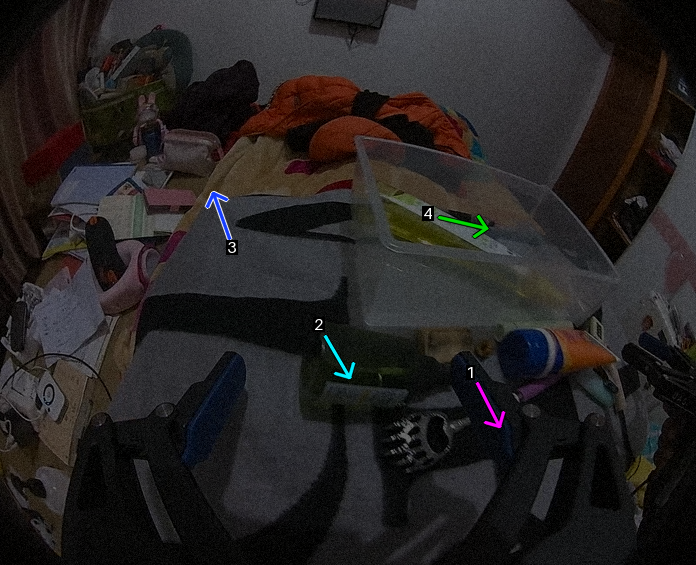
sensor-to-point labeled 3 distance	22.4 inches
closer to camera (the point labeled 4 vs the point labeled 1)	the point labeled 1
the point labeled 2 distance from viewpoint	4.4 inches
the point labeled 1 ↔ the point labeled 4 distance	10.9 inches
